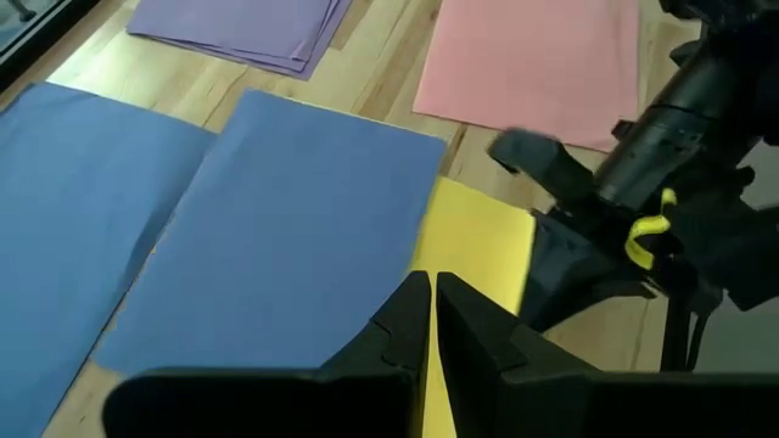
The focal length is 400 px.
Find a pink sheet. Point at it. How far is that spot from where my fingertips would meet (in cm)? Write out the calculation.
Where the fingertips would meet: at (429, 291), depth ≈ 11.0 cm
Pink sheet: at (531, 66), depth ≈ 46.8 cm
Ahead = object depth − fingertip depth = 46.8 − 11.0 = 35.8 cm
Right of the fingertips ≈ 15.6 cm
Down from the fingertips ≈ -20.6 cm
Straight-line distance = √(ahead² + right² + down²) = √(35.8² + 15.6² + (-20.6)²) = 44.2 cm
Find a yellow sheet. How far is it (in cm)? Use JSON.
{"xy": [475, 243], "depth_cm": 37.6}
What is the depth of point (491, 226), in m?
0.384
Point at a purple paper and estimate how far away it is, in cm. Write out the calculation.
Position in the image: (272, 28)
Opposite edges: (128, 30), (320, 30)
Size in pixels = 320 − 128 = 192 px
Physical size ≈ 23.3 cm
Distance from the camera = focal length × physical size / size in pixels = 400 × 23.3 / 192 = 48.5 cm
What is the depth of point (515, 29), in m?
0.491
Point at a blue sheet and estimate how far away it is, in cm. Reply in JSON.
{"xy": [276, 265], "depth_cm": 36.2}
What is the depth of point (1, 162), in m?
0.399
